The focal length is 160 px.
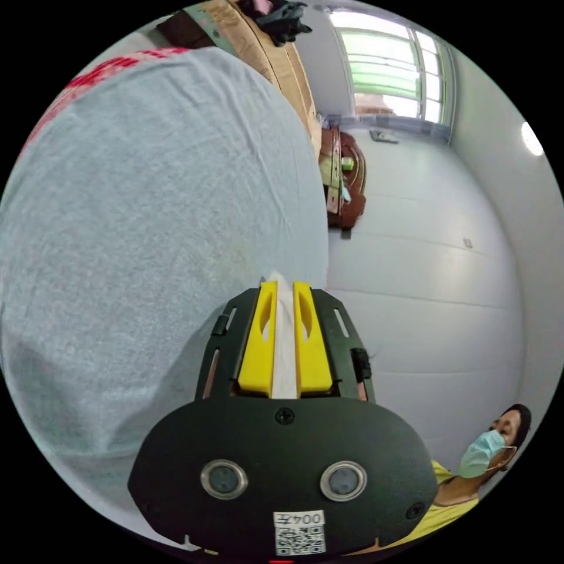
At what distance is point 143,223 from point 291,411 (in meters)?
0.114

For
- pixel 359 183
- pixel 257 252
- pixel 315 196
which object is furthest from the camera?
pixel 359 183

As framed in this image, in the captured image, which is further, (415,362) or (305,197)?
(415,362)

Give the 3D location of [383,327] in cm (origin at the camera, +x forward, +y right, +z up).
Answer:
(115.3, 78.2, -31.7)

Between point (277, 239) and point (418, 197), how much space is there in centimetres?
216.3

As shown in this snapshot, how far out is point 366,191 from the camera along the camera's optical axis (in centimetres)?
160.2

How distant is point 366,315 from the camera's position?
1.227 meters

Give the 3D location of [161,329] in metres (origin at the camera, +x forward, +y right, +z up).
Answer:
(0.085, -0.079, -0.026)

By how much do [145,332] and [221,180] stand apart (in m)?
0.130

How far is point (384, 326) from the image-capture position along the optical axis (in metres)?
1.154

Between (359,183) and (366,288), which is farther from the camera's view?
(359,183)

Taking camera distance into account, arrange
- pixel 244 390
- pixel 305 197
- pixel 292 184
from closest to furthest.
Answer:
pixel 244 390 < pixel 292 184 < pixel 305 197

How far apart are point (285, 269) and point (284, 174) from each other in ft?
0.565

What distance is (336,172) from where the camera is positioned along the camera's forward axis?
1.539m

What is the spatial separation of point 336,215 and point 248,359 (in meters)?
1.576

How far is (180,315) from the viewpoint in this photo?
0.101 meters

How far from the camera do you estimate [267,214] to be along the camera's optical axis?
0.208 m

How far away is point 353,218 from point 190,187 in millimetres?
1664

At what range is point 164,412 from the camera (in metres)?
0.077

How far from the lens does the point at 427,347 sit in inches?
38.62

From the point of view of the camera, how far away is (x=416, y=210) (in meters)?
1.344

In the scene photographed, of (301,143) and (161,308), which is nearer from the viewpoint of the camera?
(161,308)

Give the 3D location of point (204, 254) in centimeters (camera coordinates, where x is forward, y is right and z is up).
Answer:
(11.7, -6.3, 2.6)
